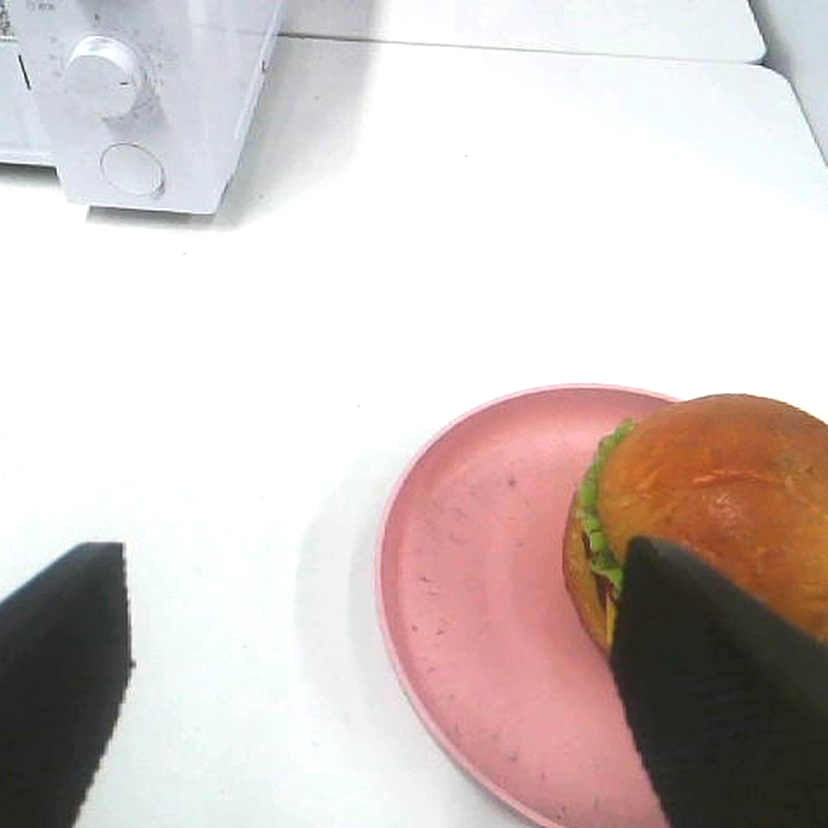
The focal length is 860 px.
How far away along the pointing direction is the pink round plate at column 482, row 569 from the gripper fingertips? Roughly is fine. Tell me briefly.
Approximately 9 in.
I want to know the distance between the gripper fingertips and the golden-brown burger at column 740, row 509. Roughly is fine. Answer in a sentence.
I'd put it at 9 in.
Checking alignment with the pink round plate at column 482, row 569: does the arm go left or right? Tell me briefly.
Confirmed: right.
